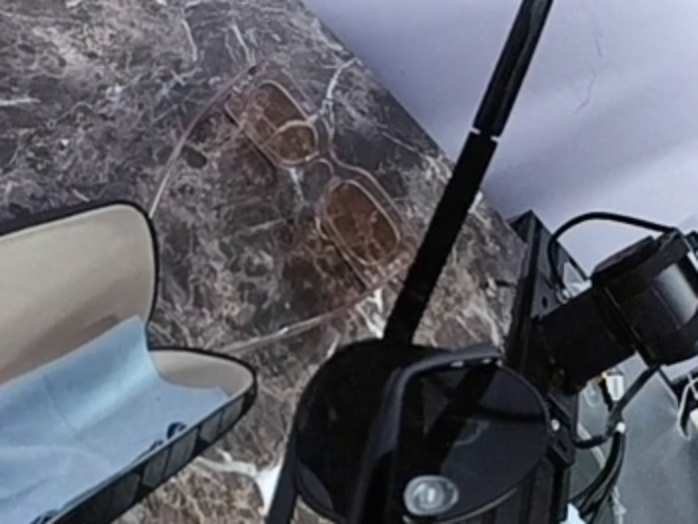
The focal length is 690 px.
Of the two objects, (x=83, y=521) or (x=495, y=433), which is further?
(x=83, y=521)

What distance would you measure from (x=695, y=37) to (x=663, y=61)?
0.040 metres

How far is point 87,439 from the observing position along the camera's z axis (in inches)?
7.94

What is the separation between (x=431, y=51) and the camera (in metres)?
0.656

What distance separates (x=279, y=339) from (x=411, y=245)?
0.557 feet

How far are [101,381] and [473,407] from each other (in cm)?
14.7

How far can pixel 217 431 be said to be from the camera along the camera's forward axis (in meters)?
0.213

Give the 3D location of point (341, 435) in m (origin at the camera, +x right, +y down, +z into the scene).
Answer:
(-0.002, 0.033, 0.130)

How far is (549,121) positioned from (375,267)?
1.073ft

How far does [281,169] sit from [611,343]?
10.50 inches

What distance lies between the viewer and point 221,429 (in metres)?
0.214

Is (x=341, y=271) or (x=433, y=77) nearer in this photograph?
(x=341, y=271)

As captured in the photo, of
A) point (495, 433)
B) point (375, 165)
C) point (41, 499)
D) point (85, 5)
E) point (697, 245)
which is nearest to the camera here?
point (495, 433)

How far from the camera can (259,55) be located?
0.478 m

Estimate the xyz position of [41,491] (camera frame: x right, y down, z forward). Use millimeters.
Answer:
(-83, 61, 165)

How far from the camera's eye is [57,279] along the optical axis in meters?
0.221

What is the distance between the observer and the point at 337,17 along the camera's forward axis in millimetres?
666

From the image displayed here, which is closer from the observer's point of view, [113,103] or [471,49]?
[113,103]

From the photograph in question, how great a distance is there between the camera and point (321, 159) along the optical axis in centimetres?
45.2

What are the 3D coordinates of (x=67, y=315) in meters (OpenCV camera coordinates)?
(-0.101, 0.019, 0.232)

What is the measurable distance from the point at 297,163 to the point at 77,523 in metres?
0.301

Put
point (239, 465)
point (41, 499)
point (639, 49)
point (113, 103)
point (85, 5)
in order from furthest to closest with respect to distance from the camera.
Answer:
1. point (639, 49)
2. point (85, 5)
3. point (113, 103)
4. point (239, 465)
5. point (41, 499)

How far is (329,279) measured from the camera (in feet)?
1.266
